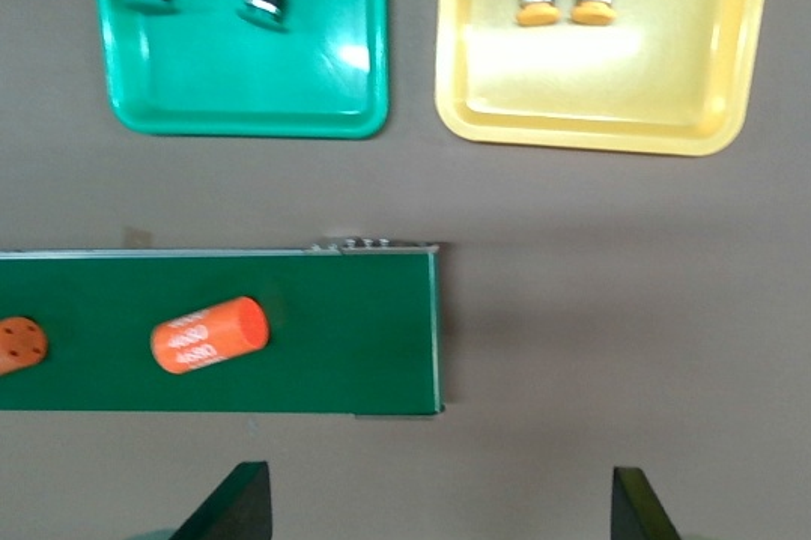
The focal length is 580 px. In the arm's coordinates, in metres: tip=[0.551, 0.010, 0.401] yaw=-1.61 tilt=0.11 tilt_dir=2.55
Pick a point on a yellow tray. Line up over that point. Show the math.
Yellow tray: pixel (602, 94)
Where the gripper would land: (494, 243)
Error right in the image ≈ 0.098 m
Error up in the image ≈ 0.136 m
Image right, in the arm's axes = (cos(yaw), sin(yaw)) = (cos(-1.61), sin(-1.61)) = (-0.039, -0.999)
Image up, in the arm's axes = (-sin(yaw), cos(yaw)) = (0.999, -0.039)
Move = error right · image right + error up · image up = 0.098 · (-0.039, -0.999) + 0.136 · (0.999, -0.039) = (0.132, -0.103) m
New position = tip + move = (0.551, 0.010) + (0.132, -0.103) = (0.683, -0.093) m
Distance to move = √(0.132² + (-0.103)²) = 0.167 m
Lined up before moving (within 0.02 m)? 0.167 ≥ 0.02, so no
